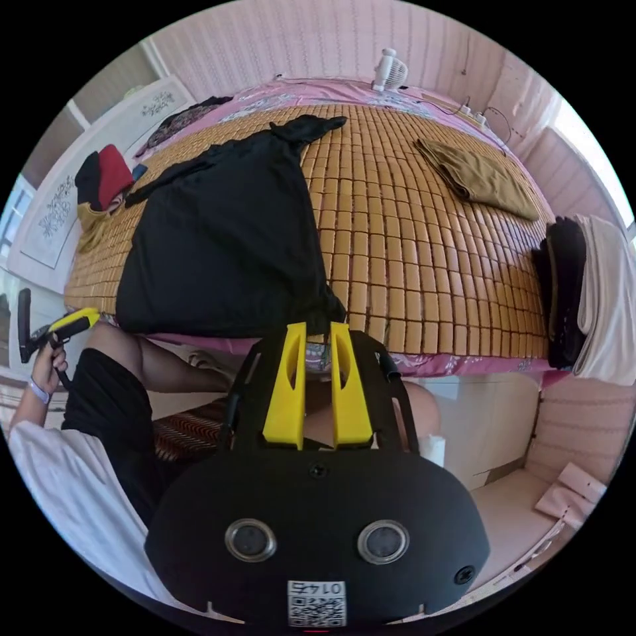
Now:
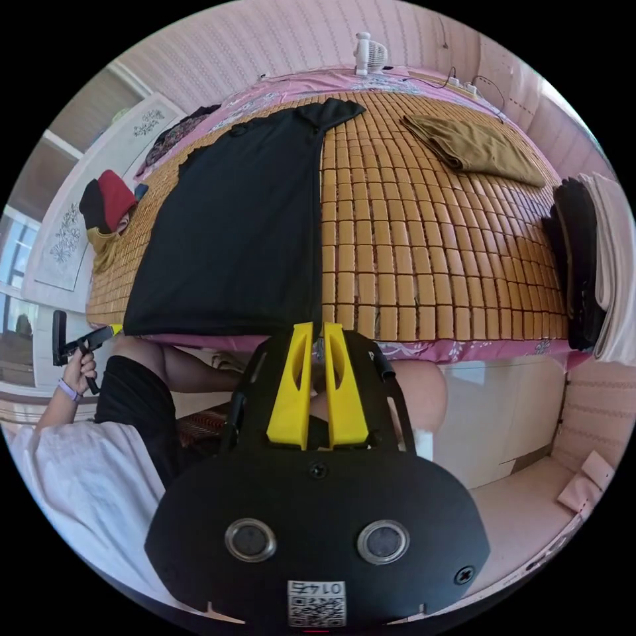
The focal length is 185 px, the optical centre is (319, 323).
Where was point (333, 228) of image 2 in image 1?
[348, 237]
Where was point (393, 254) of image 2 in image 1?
[403, 270]
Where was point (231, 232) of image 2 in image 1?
[238, 226]
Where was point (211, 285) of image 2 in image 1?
[210, 278]
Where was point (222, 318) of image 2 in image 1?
[222, 316]
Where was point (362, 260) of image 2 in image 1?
[375, 273]
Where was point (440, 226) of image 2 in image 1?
[445, 249]
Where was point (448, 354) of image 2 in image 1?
[444, 368]
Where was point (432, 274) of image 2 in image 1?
[437, 293]
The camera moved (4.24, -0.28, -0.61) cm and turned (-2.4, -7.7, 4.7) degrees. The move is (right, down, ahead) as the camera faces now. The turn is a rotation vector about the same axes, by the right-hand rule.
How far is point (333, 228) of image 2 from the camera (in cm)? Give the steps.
Same point in image 1: (348, 237)
Lens distortion: too large to triangulate
Depth ≈ 23.8 cm
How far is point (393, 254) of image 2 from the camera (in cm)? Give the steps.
Same point in image 1: (403, 270)
Lens distortion: small
Without the rotation = (403, 270) rotated by (2.4, 7.7, -4.7) degrees = (431, 249)
Parallax in x = 431 − 393 = 38 px
Pixels from centre = 431 − 319 = 112 px
Depth = (focal length × move right − pixels from centre × move ahead) / parallax = (185 × 4.24 − 112 × (-0.61)) / 38 = (784.4 − (-68.32)) / 38 = 852.72 / 38 = 22.4 cm
